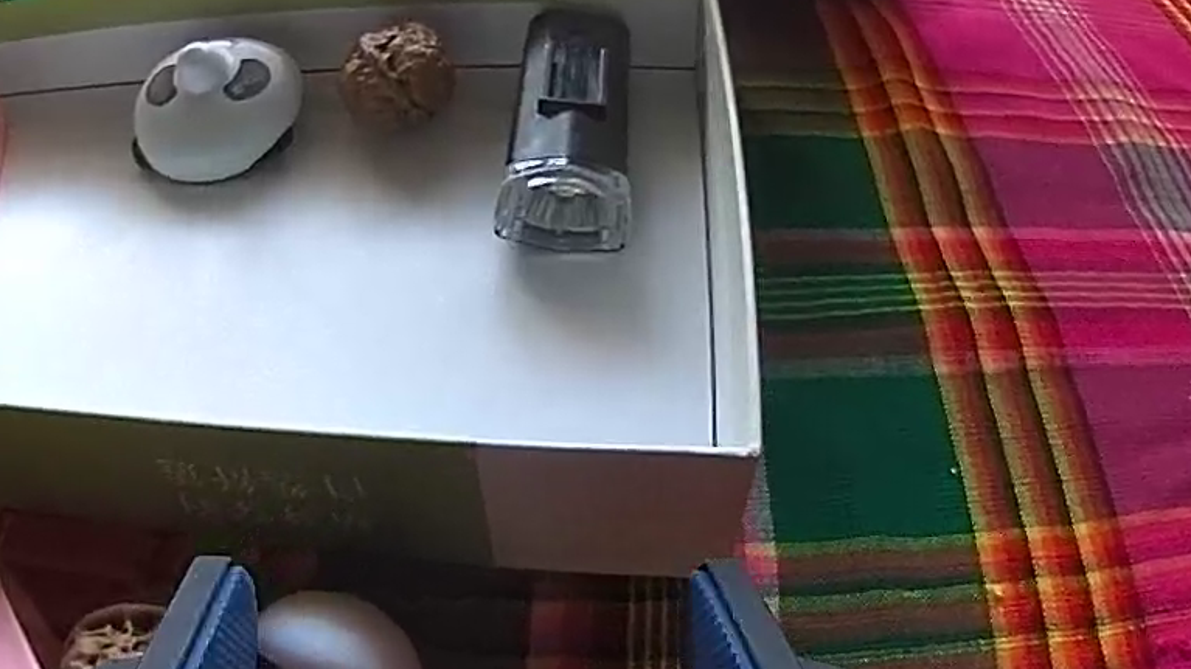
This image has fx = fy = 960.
The walnut at (401,78) measures 1.1 inches across.
The range from the camera to the walnut at (401,78) is 8.4 inches.
The camera's distance to the box at (314,351) comes out to 7.4 inches.
